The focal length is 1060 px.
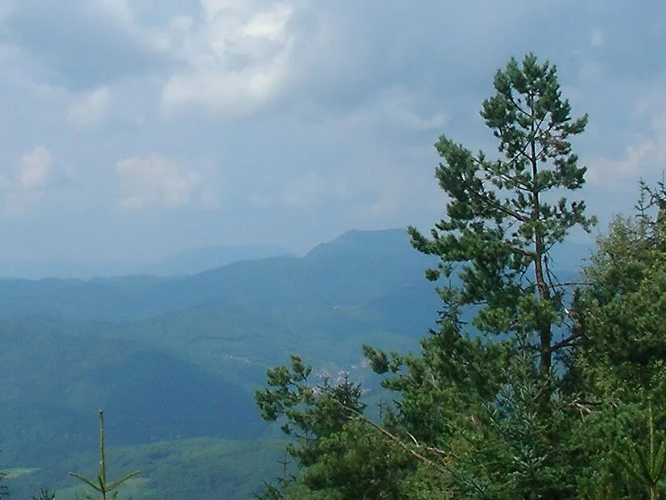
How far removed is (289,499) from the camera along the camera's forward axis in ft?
122

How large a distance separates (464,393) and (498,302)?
2768 millimetres

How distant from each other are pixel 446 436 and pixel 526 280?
5.18 metres

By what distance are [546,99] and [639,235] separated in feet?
35.4

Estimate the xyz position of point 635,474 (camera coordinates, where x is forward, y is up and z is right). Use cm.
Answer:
(1309, -254, 339)

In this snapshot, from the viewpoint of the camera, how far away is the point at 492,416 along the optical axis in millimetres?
21145

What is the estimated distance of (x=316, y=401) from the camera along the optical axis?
3400 centimetres

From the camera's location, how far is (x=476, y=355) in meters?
30.4

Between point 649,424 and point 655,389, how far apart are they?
555 inches

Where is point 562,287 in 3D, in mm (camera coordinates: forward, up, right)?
(32053, -994, 6445)

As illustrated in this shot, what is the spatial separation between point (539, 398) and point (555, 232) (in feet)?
31.6

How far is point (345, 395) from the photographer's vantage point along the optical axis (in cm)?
3464

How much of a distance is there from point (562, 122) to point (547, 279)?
4.60 meters

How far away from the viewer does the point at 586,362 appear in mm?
31490

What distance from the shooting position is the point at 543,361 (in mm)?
30812

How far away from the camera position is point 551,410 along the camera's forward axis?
21929mm

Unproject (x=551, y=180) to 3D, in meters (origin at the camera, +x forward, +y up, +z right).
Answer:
(31.74, 2.06, 6.14)

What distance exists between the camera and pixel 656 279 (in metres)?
32.0
